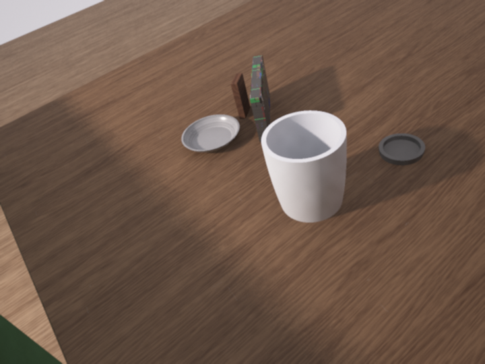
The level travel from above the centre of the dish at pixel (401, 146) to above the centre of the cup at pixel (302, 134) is 13.3 cm.
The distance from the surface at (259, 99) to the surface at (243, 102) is 9.1 cm.
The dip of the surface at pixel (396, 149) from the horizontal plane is 0°.
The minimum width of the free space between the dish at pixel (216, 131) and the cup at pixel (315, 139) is 11.7 cm.
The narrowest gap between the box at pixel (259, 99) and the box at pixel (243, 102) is 1.7 cm.
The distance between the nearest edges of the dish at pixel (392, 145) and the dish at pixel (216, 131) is 19.4 cm.
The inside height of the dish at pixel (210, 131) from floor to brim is 1.3 cm.
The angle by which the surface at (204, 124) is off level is 43°.
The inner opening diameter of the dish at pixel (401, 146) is 4.3 cm.
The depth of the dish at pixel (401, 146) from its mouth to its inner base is 0.6 cm.
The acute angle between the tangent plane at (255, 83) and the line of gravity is 90°.
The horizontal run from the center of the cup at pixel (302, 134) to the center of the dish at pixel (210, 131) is 20.0 cm.
